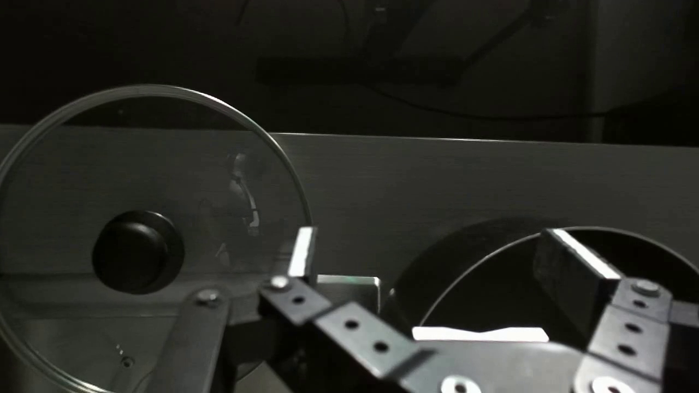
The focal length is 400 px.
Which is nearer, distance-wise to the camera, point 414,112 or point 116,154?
point 116,154

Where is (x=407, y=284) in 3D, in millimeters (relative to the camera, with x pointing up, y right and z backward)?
(-62, 40, -290)

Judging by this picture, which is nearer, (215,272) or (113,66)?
(215,272)

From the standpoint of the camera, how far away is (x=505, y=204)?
13.74 inches

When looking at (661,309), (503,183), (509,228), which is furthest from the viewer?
(503,183)

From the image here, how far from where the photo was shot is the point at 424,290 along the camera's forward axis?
0.842 ft

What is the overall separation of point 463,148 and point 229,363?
11.15 inches

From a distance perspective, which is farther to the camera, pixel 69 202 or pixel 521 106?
pixel 521 106

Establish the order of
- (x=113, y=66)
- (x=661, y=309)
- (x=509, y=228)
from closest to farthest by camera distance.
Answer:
(x=661, y=309)
(x=509, y=228)
(x=113, y=66)

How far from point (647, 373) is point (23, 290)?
395mm

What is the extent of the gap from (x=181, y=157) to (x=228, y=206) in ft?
0.173

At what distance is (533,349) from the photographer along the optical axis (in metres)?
0.093

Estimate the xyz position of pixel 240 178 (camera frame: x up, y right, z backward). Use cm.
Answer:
(1.6, -8.9, -32.2)

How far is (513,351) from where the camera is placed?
92mm

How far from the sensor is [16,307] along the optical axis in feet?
1.031

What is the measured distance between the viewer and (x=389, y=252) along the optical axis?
0.341m

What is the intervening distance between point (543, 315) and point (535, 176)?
0.403ft

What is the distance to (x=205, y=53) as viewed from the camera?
1070mm

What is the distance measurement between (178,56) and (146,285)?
975 mm

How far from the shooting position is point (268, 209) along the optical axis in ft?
1.071

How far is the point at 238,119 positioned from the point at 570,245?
245mm

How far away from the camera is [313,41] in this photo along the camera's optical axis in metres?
1.068

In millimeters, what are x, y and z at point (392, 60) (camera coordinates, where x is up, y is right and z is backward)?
(368, 109, -1068)
